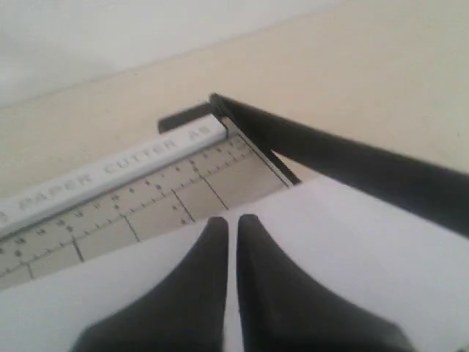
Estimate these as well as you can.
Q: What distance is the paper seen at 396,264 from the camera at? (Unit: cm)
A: Somewhere near 19.3 cm.
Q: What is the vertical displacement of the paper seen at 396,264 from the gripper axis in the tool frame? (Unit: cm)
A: Target offset 4.8 cm down.
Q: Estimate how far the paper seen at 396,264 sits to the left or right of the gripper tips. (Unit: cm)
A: Roughly 8.5 cm right.
